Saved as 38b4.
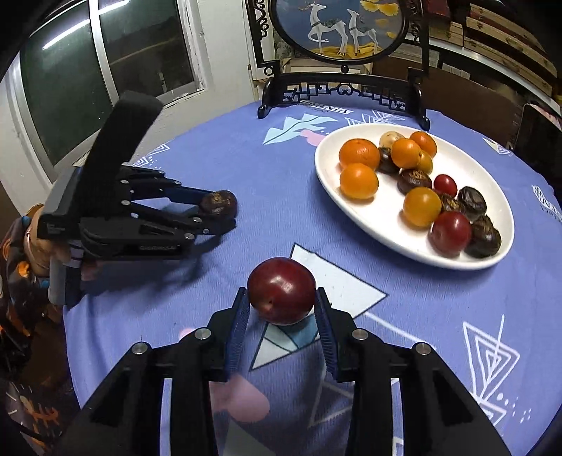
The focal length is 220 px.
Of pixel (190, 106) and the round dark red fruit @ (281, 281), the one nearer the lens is the round dark red fruit @ (281, 281).
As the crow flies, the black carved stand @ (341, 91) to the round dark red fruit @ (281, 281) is 49.2 cm.
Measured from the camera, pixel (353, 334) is 7.5 cm away.
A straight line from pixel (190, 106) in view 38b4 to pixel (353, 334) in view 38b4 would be 140.4 cm long.
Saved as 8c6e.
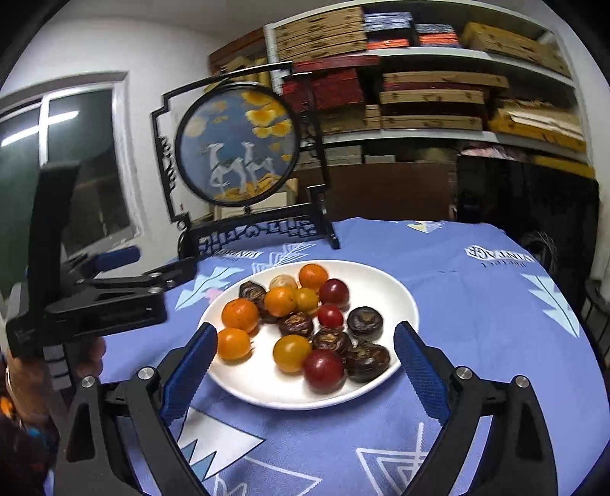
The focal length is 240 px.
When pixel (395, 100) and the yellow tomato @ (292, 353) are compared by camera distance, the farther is pixel (395, 100).
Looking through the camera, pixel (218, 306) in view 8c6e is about 29.6 cm away.
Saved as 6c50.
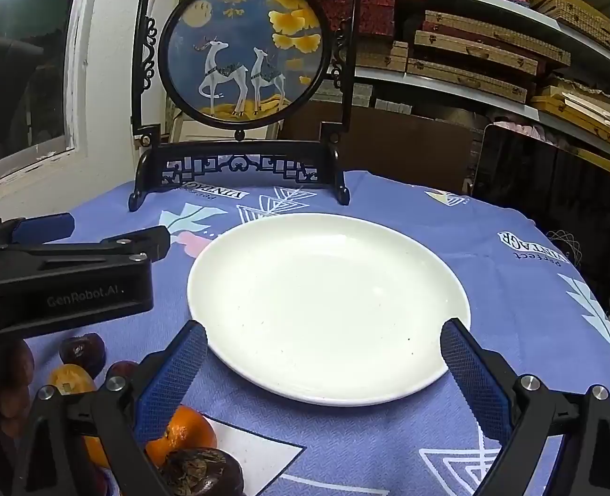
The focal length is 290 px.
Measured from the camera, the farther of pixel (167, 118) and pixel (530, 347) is pixel (167, 118).
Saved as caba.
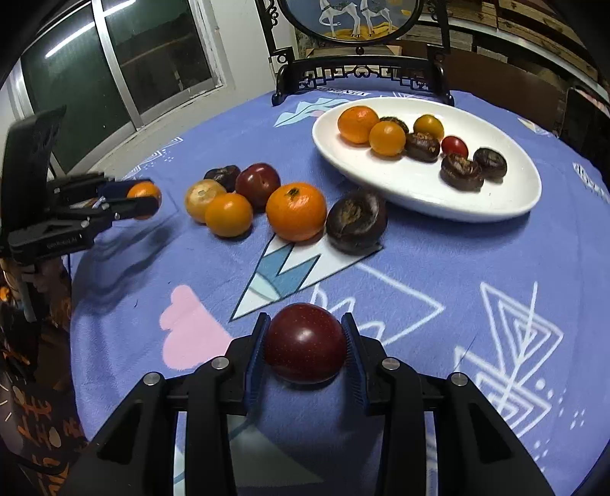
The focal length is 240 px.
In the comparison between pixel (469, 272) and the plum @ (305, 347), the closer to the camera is the plum @ (305, 347).
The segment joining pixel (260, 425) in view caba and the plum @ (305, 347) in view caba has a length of 5.7 cm.
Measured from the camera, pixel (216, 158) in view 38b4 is 31.7 cm away.
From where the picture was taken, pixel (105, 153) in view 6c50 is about 110.1 cm away.
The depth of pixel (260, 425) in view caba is 9.9 cm.
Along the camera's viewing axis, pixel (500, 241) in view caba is 13.9 cm out.
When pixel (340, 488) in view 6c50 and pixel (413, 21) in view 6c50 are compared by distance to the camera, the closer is pixel (340, 488) in view 6c50.
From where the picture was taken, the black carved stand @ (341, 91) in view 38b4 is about 40.8 cm away.
